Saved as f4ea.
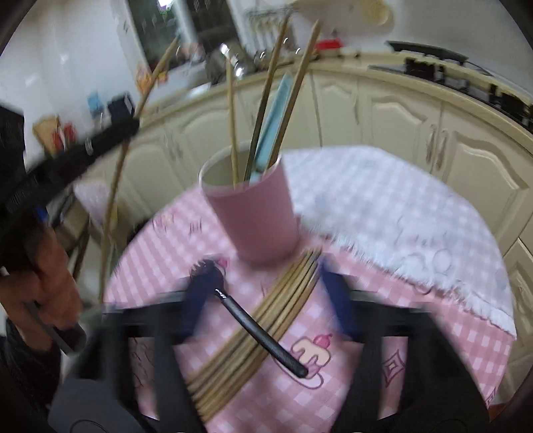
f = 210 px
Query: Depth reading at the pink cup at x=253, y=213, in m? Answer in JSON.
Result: {"result_m": 0.173}
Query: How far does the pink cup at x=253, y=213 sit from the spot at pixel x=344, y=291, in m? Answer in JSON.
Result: {"result_m": 0.107}
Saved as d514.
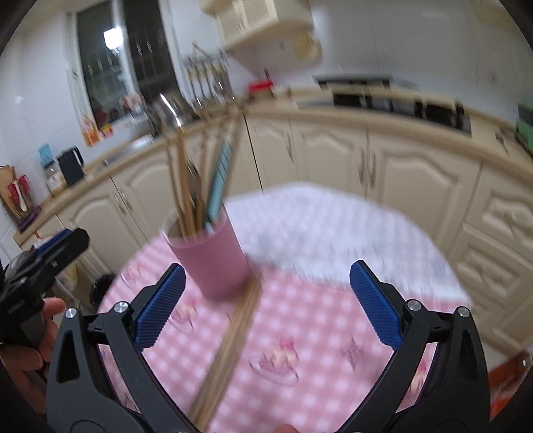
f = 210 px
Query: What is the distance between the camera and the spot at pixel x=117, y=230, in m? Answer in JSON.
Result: {"result_m": 0.941}
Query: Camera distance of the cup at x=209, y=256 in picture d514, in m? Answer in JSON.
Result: {"result_m": 0.212}
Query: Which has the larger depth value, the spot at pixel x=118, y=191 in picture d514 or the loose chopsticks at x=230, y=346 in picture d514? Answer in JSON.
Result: {"result": "spot at pixel x=118, y=191 in picture d514"}
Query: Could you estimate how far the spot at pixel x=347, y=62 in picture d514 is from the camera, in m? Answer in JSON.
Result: {"result_m": 0.984}
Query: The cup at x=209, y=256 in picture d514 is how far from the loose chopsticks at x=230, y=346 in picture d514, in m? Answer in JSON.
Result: {"result_m": 0.110}
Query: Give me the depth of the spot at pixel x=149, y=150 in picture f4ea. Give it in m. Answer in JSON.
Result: {"result_m": 0.952}
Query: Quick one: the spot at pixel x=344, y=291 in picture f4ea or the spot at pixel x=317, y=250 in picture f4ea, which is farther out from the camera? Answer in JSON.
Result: {"result": "spot at pixel x=317, y=250 in picture f4ea"}
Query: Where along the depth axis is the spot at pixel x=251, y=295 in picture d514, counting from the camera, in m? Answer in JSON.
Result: {"result_m": 0.248}
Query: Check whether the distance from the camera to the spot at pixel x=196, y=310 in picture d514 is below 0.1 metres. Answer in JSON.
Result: {"result": false}
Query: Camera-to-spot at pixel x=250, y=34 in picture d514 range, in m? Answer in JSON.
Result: {"result_m": 1.078}
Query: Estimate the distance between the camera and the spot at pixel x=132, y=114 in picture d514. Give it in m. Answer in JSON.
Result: {"result_m": 1.136}
